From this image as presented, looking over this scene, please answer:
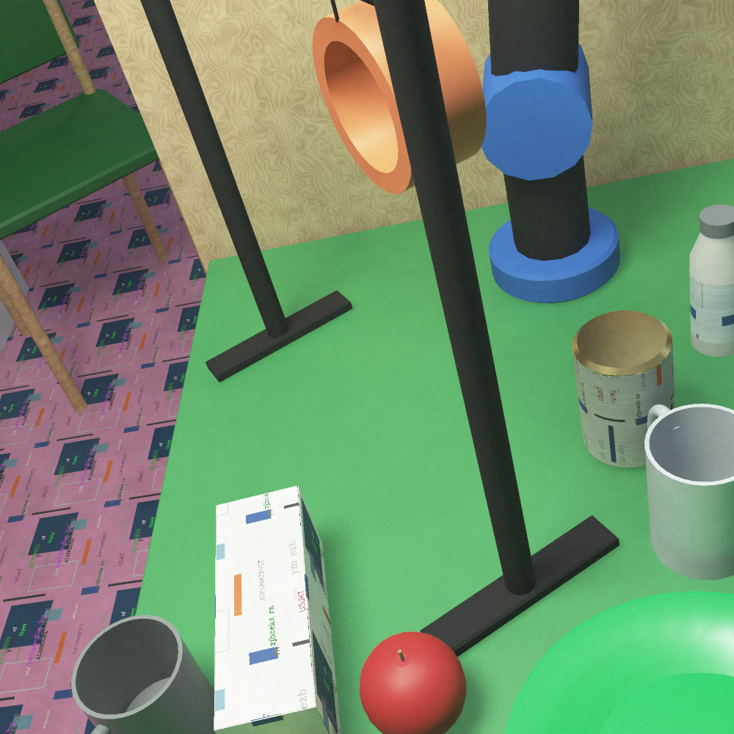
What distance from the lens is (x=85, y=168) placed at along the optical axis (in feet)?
6.24

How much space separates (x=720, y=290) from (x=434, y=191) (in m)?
0.41

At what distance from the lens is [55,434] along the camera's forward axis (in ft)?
6.73

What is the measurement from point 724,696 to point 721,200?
1.879 feet

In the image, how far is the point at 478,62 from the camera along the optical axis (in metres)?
1.01

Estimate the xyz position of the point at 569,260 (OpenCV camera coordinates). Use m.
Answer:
(0.196, -0.103, 0.949)

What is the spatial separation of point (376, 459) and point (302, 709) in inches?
11.28

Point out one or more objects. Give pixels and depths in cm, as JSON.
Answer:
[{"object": "mug", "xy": [688, 506], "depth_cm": 64.9}, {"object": "bottle", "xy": [713, 282], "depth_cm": 80.6}]

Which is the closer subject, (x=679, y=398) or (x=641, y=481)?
(x=641, y=481)

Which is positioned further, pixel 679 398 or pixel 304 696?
pixel 679 398

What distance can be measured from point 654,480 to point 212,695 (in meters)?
0.34

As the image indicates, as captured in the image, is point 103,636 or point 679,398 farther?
point 679,398

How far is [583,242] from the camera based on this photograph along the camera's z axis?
95.8 centimetres

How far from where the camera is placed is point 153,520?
5.903ft

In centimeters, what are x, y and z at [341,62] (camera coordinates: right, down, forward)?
(-1.4, -17.3, 55.6)

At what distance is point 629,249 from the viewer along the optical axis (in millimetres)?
997

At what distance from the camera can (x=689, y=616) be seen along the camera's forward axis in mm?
662

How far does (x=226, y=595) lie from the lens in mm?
689
